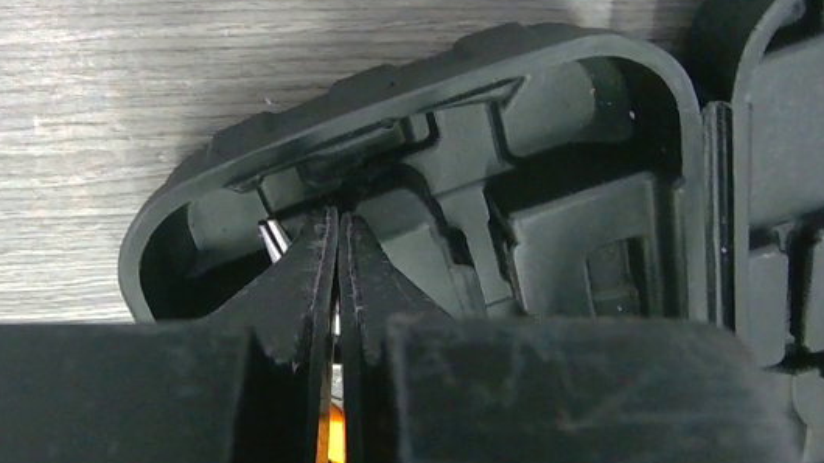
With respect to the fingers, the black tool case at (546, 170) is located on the right.
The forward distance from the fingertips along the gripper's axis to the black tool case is 20 mm.
